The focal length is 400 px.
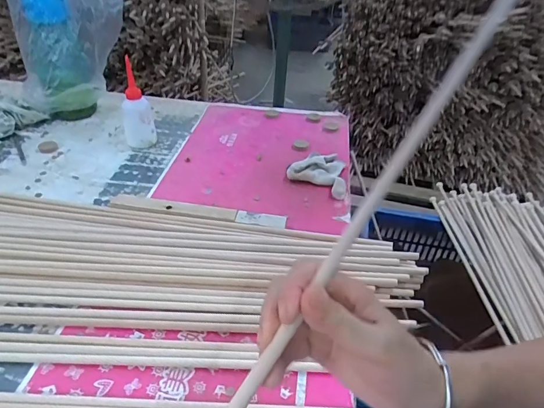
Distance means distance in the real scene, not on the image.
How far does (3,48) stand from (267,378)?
1.600 m

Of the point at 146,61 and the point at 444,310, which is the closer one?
the point at 444,310

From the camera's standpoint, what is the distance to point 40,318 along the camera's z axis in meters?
0.487

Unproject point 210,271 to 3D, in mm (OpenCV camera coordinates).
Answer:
(-83, 91, 536)

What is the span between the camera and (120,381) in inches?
16.99

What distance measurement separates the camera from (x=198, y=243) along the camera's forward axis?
575 millimetres

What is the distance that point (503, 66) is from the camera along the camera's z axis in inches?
55.44

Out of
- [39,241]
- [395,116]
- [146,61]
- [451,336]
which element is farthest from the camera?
[395,116]

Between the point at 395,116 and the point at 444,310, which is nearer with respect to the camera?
the point at 444,310

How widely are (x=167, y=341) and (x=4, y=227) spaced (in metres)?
0.328

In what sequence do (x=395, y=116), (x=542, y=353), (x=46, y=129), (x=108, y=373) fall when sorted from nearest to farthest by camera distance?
(x=542, y=353)
(x=108, y=373)
(x=46, y=129)
(x=395, y=116)

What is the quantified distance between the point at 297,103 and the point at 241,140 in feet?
6.312

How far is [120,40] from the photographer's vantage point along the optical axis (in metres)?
1.341

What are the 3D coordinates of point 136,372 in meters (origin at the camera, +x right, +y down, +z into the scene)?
(-0.150, 0.186, 0.440)

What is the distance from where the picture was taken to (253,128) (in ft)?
3.003

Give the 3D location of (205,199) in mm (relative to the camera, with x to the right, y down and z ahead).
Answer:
(-116, -9, 690)

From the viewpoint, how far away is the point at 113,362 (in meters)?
0.446

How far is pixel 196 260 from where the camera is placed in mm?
550

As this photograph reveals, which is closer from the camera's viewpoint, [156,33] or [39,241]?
[39,241]

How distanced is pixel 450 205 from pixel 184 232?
2.563 ft

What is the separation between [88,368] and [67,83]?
2.103 feet

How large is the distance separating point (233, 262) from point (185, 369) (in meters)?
0.154

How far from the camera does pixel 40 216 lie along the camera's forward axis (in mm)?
615
